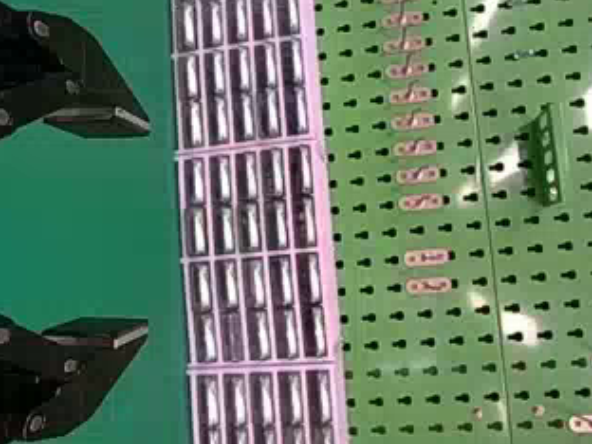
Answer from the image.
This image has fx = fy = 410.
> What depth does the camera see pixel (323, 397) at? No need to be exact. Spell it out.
sixty centimetres
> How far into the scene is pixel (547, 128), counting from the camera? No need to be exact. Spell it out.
sixty-five centimetres
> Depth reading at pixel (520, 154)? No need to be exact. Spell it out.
seventy centimetres
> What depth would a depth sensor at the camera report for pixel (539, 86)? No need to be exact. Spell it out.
seventy centimetres
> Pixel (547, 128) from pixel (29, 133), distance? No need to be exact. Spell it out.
seventy-one centimetres
